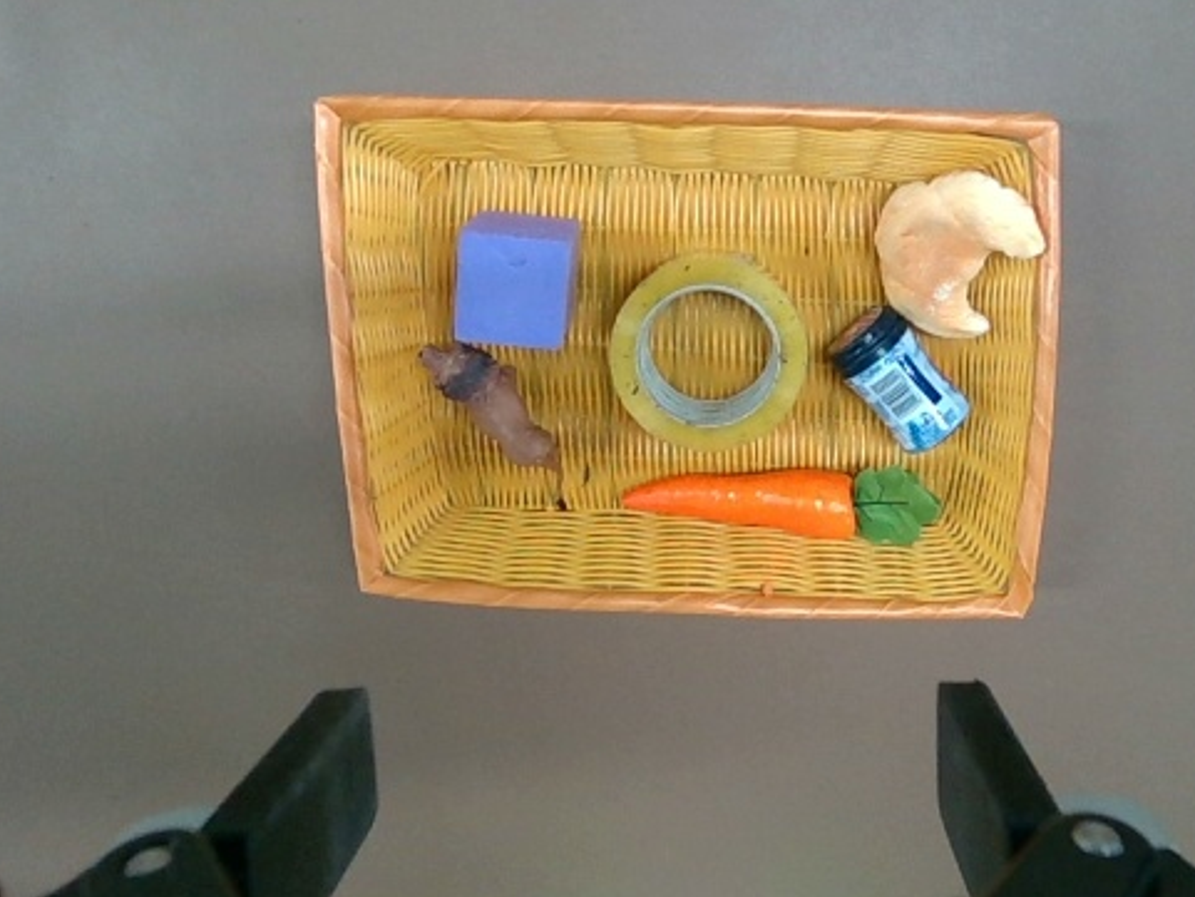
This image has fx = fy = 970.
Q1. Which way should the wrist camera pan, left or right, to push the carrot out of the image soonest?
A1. left

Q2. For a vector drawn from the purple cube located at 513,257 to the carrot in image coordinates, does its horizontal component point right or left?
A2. right

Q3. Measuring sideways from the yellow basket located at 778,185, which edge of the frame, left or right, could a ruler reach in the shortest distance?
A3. right

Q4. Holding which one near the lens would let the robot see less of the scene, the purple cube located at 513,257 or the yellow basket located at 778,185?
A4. the yellow basket

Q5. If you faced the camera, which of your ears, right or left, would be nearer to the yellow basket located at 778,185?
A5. left

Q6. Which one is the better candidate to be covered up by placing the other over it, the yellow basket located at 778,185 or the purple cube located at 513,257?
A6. the purple cube

